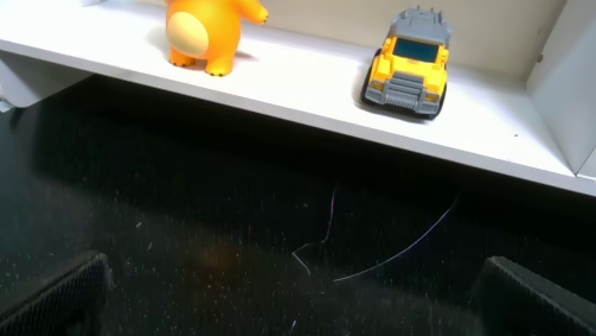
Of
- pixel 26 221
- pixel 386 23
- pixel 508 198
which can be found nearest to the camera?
pixel 26 221

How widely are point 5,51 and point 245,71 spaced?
264 millimetres

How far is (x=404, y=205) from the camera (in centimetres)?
37.0

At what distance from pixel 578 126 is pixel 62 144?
17.93 inches

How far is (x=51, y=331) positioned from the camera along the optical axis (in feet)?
0.243

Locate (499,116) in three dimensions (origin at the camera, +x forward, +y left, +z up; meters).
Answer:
(0.344, -0.174, 0.044)

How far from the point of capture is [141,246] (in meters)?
0.286

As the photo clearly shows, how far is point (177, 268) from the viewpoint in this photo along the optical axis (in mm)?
274

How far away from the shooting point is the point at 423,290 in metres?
0.290

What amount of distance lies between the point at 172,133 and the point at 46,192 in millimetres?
143

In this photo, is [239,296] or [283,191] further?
[283,191]

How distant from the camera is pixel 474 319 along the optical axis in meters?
0.275

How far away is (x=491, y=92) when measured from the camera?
1.278ft

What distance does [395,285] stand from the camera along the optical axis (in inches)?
11.45

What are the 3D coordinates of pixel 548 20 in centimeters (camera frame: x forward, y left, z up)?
(39.7, -24.8, 14.7)

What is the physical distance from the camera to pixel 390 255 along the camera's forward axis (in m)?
0.314

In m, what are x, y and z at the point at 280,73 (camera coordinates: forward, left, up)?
(0.362, 0.017, 0.090)

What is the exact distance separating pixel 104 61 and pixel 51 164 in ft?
0.369

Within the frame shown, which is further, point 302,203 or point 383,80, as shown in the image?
point 302,203

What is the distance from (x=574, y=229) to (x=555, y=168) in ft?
0.414

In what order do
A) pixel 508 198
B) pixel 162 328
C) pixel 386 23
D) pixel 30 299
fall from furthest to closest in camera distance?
pixel 386 23, pixel 508 198, pixel 162 328, pixel 30 299

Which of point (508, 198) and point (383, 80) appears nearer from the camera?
point (383, 80)

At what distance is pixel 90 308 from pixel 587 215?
450 millimetres
